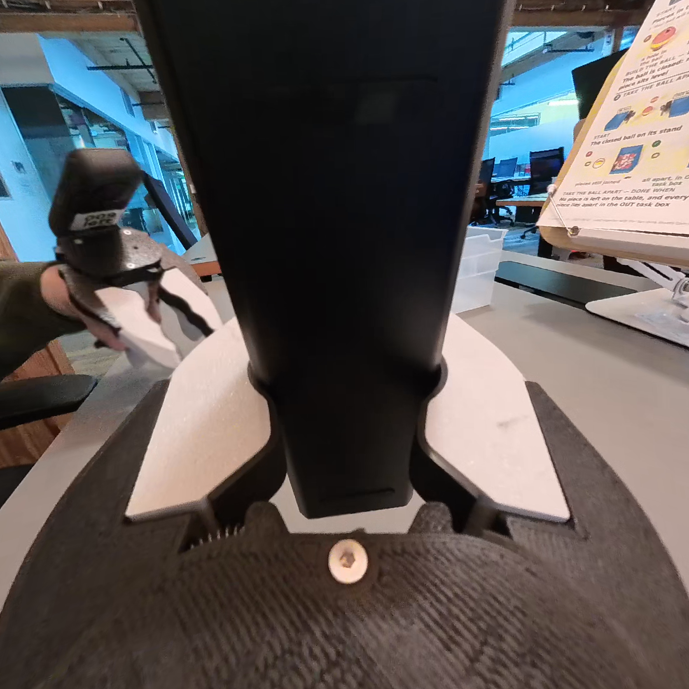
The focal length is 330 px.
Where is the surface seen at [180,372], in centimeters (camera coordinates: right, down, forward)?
(-4.5, 0.7, 9.3)

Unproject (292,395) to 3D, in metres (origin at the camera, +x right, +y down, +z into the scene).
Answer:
(-0.013, 0.013, 0.086)

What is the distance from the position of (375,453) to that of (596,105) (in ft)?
1.614

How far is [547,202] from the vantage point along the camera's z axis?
39.6 centimetres

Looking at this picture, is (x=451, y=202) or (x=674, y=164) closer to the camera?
(x=451, y=202)

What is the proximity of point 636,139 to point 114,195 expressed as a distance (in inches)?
18.87

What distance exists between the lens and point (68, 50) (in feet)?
13.975

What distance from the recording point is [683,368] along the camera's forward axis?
285mm

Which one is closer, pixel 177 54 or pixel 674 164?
pixel 177 54

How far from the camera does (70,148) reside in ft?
14.795

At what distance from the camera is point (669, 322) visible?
0.347 m

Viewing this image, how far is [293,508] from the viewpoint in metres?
0.204

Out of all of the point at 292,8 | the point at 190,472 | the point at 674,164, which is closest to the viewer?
the point at 292,8

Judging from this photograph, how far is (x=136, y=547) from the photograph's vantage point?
0.057m

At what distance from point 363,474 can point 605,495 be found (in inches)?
2.49

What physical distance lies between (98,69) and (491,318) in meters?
7.177

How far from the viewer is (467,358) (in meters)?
0.098

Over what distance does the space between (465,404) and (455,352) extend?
2.1cm

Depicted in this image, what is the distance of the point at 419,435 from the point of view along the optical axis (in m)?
0.075

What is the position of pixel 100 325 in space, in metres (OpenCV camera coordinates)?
(-0.197, -0.016, 0.270)

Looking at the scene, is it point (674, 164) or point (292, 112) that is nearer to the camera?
point (292, 112)

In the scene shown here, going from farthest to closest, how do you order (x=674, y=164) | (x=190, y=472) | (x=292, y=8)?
(x=674, y=164) → (x=190, y=472) → (x=292, y=8)

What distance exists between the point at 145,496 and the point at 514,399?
0.275 ft
